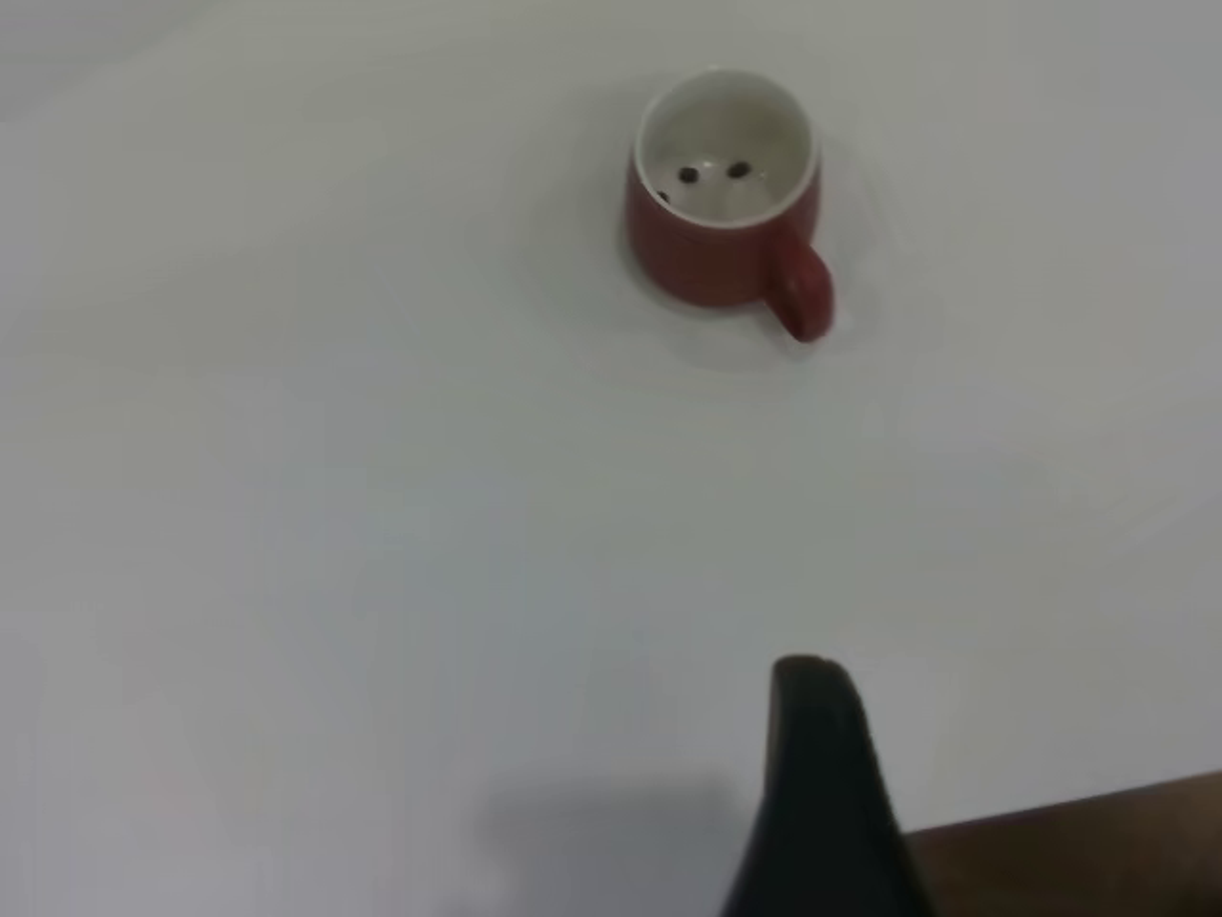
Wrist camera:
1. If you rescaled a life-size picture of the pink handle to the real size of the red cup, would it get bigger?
Yes.
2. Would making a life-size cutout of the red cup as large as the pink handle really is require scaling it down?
Yes.
